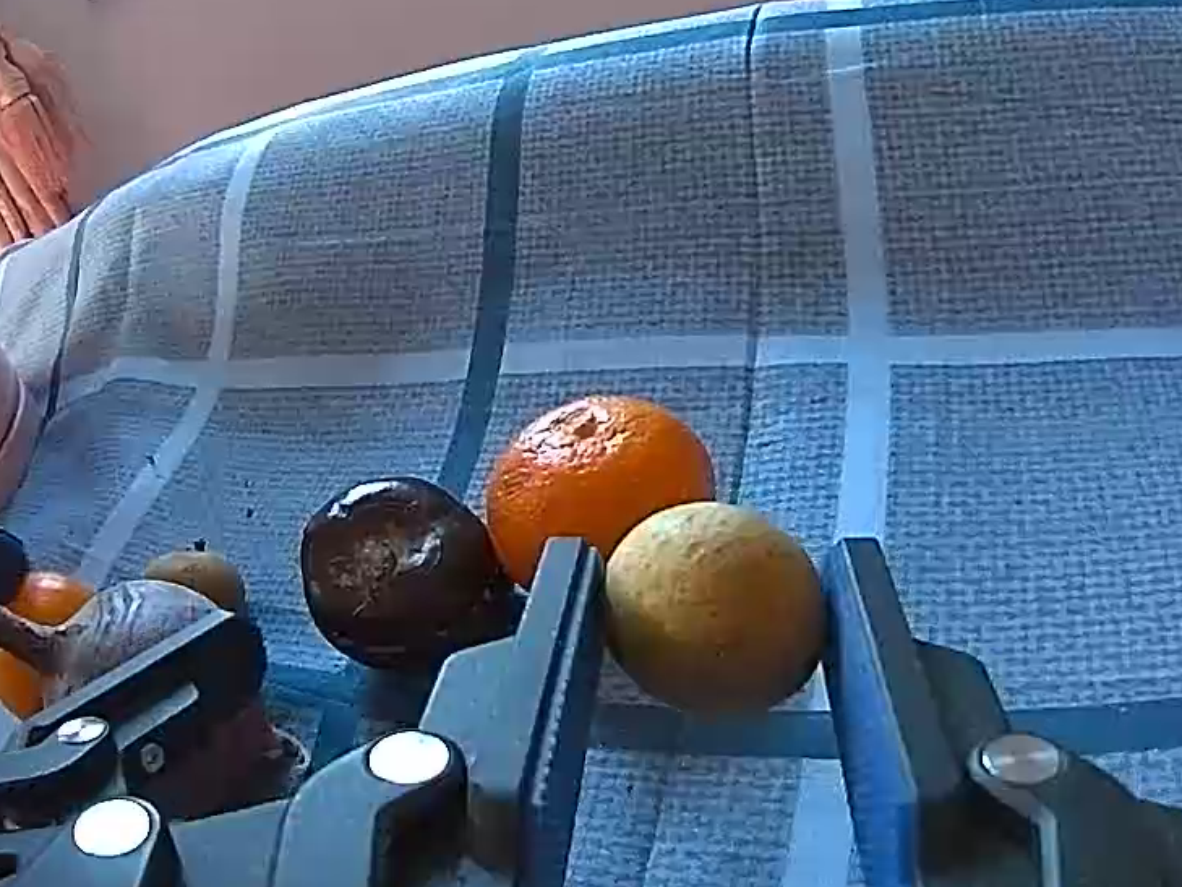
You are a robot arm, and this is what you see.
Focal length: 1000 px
In a depth visualization where nearer surfaces are drawn brighter, which would appear brighter, the yellowish round fruit located at x=712, y=595 or the dark fruit located at x=407, y=581?

the yellowish round fruit

Dragging both straight at the camera, does the yellowish round fruit located at x=712, y=595 reach it after the dark fruit located at x=407, y=581?

no

Would sliding the yellowish round fruit located at x=712, y=595 rightward in the image start closing the horizontal gap to the dark fruit located at x=407, y=581?

no

If I drag the dark fruit located at x=407, y=581 straight toward the small orange fruit located at x=595, y=464, which way does it move in the image, right or left?

right

